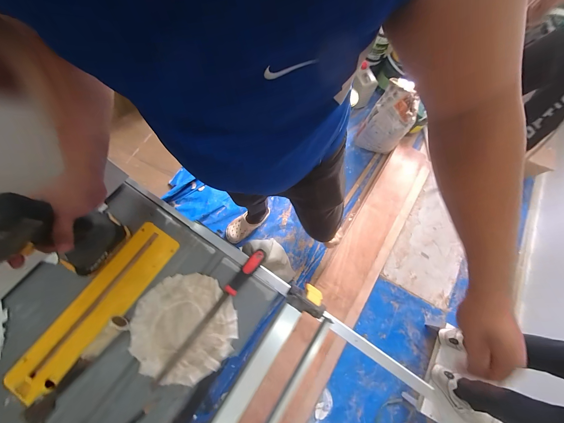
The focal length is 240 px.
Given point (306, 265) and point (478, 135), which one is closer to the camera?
point (478, 135)

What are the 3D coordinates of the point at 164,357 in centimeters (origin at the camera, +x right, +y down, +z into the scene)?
(-21.2, 26.5, 43.3)

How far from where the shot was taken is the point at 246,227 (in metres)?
1.37

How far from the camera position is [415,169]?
153.8 centimetres

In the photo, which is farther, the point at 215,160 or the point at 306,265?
the point at 306,265

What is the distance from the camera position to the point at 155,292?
46.9cm

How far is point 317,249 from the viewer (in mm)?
1399

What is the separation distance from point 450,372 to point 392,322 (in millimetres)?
330

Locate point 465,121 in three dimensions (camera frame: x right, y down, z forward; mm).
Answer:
(229, -112, 299)

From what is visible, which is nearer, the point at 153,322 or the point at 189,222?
the point at 153,322

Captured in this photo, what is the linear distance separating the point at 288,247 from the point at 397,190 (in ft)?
2.48

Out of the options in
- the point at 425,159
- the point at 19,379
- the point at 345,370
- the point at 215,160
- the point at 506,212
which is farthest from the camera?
the point at 425,159

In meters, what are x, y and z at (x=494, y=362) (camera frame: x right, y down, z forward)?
(0.258, 0.183, 0.291)

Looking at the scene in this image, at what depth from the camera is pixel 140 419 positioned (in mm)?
411

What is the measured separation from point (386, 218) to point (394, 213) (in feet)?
0.21

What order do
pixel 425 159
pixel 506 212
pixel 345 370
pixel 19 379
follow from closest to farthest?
pixel 506 212, pixel 19 379, pixel 345 370, pixel 425 159

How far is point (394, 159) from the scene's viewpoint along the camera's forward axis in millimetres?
1537

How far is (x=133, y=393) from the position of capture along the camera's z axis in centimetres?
42.0

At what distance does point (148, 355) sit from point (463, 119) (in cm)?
61.8

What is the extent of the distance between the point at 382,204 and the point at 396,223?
0.469ft

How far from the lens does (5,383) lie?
1.327 feet

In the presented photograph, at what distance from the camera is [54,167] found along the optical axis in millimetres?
357

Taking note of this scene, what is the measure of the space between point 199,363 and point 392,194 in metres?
1.37
